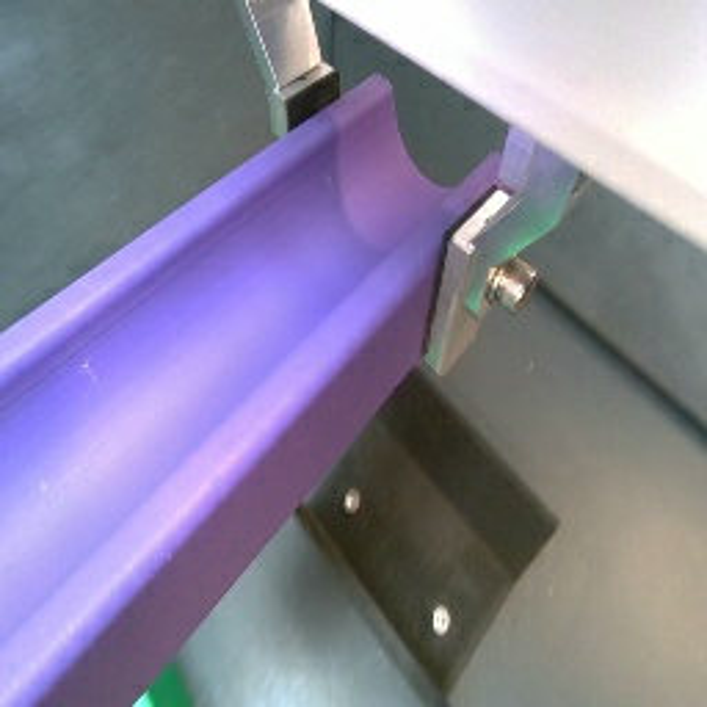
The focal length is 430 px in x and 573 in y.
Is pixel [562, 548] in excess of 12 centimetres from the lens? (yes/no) yes
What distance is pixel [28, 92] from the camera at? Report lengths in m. Approximately 0.313 metres.
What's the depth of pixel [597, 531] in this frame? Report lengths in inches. Somewhere near 10.9 inches.
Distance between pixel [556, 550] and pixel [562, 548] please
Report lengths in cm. They're about 0.4 centimetres apart.
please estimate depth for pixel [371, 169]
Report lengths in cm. It's roughly 15.4 centimetres from the lens.
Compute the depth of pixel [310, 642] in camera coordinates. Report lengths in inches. I'd say 10.5 inches.
